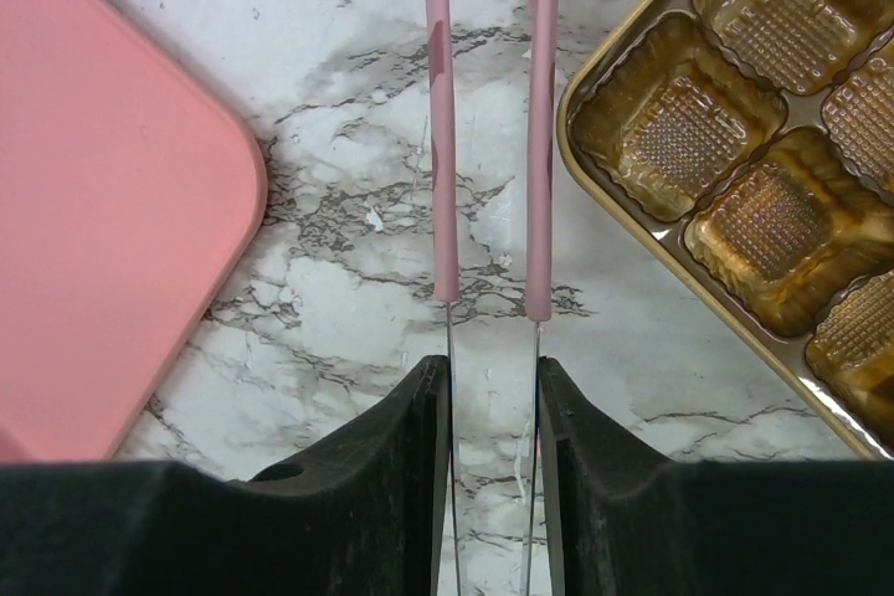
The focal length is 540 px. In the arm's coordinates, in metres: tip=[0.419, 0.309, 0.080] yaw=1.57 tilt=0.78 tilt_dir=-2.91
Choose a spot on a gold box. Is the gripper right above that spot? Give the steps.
Gold box: pixel (791, 211)
Going straight down, the gripper lands at: (536, 331)
Offset right in the picture ~ 0.086 m
Offset up in the picture ~ 0.043 m
Picture right, in the arm's axes = (cos(yaw), sin(yaw)) = (cos(1.57), sin(1.57)) = (0.001, 1.000)
Picture up, in the arm's axes = (-sin(yaw), cos(yaw)) = (-1.000, 0.001)
Move = offset right * picture right + offset up * picture up = 0.086 * (0.001, 1.000) + 0.043 * (-1.000, 0.001) = (-0.043, 0.086) m
Target = tip + move = (0.419, 0.309) + (-0.043, 0.086) = (0.376, 0.395) m
Length of the move = sqrt((-0.043)**2 + 0.086**2) = 0.096 m
Lined up (within 0.02 m)? 0.096 >= 0.02, so no
